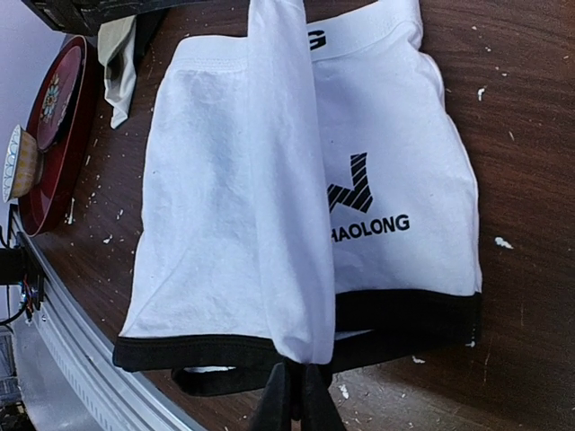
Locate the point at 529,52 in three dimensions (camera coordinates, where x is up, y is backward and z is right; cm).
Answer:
(7.9, -10.3, 11.6)

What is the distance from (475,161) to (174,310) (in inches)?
6.45

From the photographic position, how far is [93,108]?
0.28 meters

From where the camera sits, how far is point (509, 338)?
0.336 ft

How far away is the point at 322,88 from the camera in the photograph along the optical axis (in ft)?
0.48

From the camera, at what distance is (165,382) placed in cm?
19.8

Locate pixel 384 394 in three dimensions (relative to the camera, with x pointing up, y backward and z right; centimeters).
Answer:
(-8.8, -12.6, 4.5)

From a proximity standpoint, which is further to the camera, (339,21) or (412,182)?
(339,21)

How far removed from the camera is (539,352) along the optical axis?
0.09 meters

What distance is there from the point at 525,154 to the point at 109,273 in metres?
0.31

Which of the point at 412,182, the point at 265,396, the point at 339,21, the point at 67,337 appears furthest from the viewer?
the point at 67,337

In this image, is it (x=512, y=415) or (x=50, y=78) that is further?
(x=50, y=78)

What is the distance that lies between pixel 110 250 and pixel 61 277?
0.15m

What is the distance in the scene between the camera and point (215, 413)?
17.3 cm

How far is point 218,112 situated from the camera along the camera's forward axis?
15.8cm

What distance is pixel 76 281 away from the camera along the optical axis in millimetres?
279
